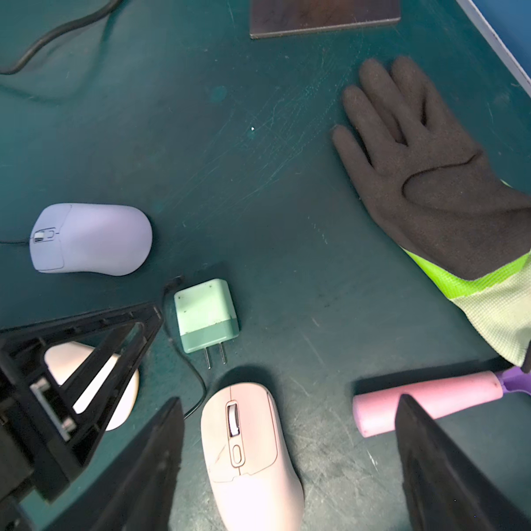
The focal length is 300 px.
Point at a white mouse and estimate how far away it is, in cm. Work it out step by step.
Pixel: (98, 238)
Opposite edges: (30, 236), (151, 241)
Span in pixels = sqrt((151 - 30)^2 + (241 - 236)^2) = 121 px
True span ≈ 10.6 cm
Depth = focal length * true span / span in pixels = 300 * 10.6 / 121 = 26.3 cm
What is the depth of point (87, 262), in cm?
25.3
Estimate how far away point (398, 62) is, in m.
0.275
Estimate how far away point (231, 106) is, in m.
0.295
